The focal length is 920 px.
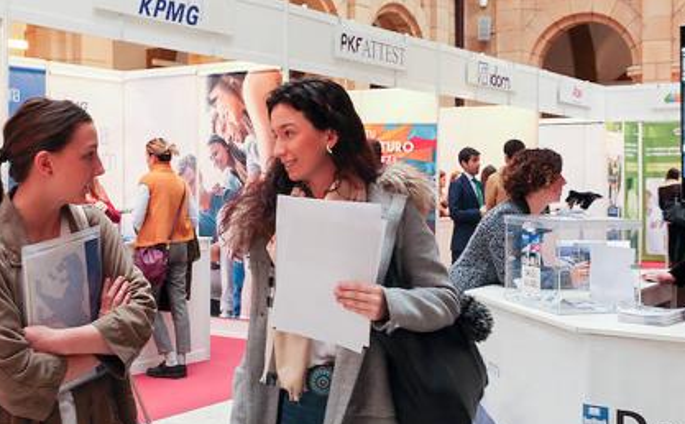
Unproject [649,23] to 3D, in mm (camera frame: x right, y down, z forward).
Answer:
(6109, -3751, 18734)

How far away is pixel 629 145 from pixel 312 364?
13.7 m

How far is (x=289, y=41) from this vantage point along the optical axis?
833cm

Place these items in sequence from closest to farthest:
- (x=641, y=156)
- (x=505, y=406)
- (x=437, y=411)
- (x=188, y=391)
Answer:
1. (x=437, y=411)
2. (x=505, y=406)
3. (x=188, y=391)
4. (x=641, y=156)

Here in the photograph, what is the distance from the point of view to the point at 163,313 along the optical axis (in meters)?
7.01

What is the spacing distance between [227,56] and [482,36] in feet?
44.3

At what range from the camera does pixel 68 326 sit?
77.8 inches

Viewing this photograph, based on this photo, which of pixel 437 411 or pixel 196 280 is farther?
pixel 196 280

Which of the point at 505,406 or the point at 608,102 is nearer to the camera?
the point at 505,406

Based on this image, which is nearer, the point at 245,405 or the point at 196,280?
the point at 245,405

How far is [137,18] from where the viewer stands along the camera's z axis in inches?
265

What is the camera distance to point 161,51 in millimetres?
17487

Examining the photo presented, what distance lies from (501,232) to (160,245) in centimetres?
346

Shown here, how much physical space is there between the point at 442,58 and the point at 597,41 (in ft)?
51.0

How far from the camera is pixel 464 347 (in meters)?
2.06

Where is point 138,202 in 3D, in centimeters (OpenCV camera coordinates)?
(-148, -7, 663)

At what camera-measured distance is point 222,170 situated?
870cm

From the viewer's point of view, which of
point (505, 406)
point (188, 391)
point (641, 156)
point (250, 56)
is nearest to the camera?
point (505, 406)

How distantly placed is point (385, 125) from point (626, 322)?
7763 mm

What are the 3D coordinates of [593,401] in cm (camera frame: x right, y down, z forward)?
(77, 58, 288)

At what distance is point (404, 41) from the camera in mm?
10046

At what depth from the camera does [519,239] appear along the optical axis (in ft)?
11.4

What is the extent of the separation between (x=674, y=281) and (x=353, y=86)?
12.1 m
